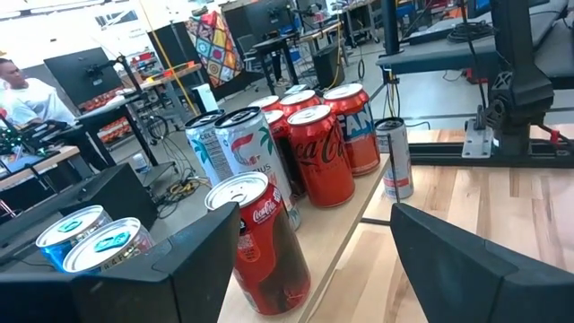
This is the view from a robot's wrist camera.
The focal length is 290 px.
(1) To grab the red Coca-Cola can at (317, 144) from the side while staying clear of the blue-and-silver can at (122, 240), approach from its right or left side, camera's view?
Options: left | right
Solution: right
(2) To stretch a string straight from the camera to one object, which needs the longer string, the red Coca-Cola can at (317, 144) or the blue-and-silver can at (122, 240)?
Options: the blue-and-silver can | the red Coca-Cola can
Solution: the red Coca-Cola can
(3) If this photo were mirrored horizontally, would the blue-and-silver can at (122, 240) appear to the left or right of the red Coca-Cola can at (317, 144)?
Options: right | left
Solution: right
